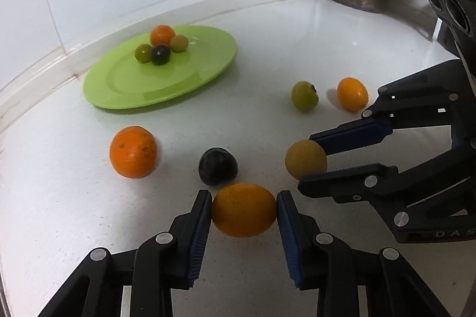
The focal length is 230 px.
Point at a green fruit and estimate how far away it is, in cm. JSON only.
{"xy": [304, 95], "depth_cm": 20.1}
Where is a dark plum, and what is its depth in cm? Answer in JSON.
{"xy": [217, 165], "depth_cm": 15.1}
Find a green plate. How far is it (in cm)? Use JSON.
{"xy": [187, 73], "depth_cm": 26.0}
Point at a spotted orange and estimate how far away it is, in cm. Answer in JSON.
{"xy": [133, 151], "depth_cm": 14.9}
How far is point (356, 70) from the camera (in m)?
0.273
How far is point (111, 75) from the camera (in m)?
0.266
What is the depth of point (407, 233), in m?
0.069
